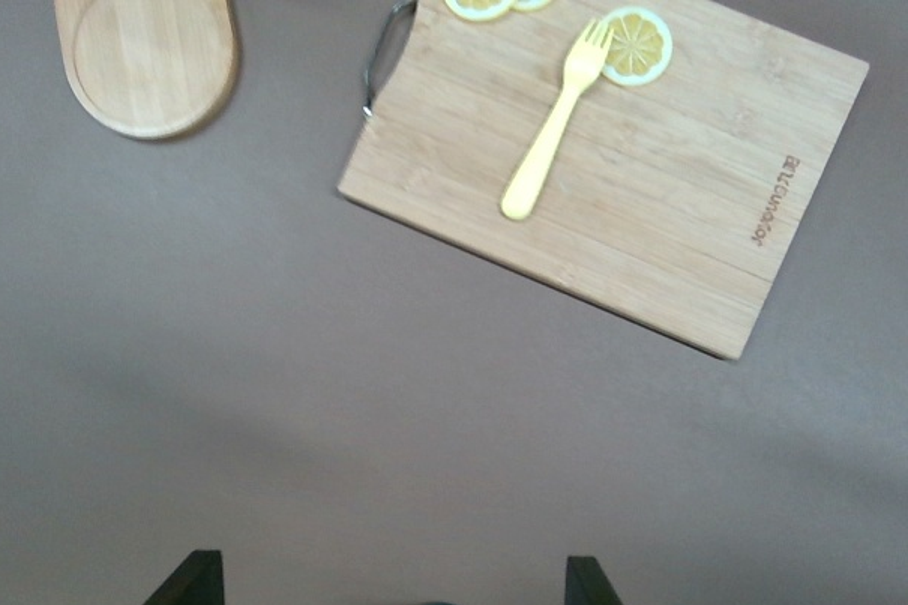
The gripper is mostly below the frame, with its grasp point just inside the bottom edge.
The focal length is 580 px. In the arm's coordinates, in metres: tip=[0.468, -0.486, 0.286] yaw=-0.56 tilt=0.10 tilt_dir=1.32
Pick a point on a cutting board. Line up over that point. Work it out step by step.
Cutting board: pixel (679, 188)
Spot straight below the gripper: (432, 450)
Offset right in the image ≈ 0.188 m
Offset up in the image ≈ 0.195 m
Image right, in the arm's axes = (cos(yaw), sin(yaw)) = (cos(-0.56), sin(-0.56)) = (0.847, -0.531)
Image up, in the arm's axes = (-sin(yaw), cos(yaw)) = (0.531, 0.847)
Move = offset right × image right + offset up × image up = 0.188 × (0.847, -0.531) + 0.195 × (0.531, 0.847) = (0.263, 0.065) m
Goal = tip + move = (0.468, -0.486) + (0.263, 0.065) = (0.731, -0.421) m
Distance to move = √(0.263² + 0.065²) = 0.271 m
Lined up already (within 0.02 m)? 0.271 ≥ 0.02, so no
